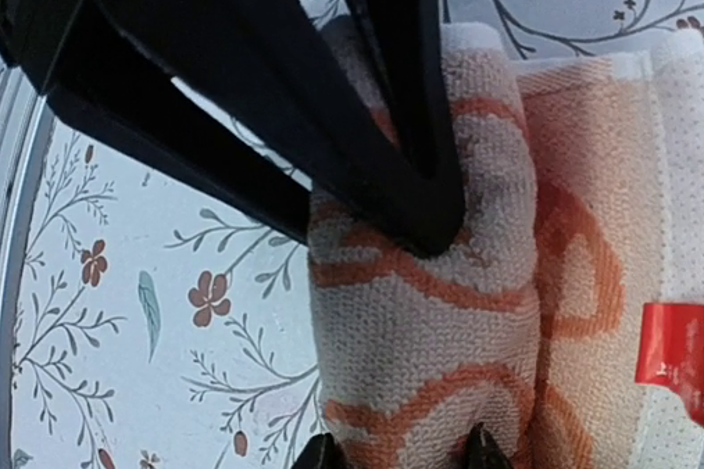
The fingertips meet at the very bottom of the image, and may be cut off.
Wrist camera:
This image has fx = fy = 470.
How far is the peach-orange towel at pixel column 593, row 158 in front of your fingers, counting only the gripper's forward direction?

32mm

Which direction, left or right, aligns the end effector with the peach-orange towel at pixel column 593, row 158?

right

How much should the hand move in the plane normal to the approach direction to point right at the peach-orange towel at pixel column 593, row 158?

43mm to the right, 55mm up

